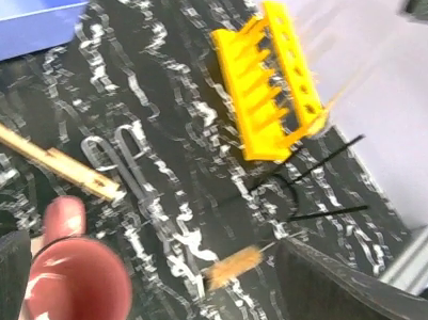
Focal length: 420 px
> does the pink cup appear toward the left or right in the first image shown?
left
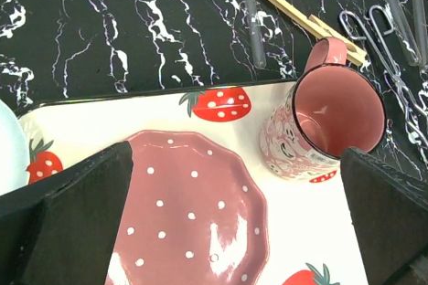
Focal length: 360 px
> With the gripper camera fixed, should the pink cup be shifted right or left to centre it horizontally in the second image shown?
left
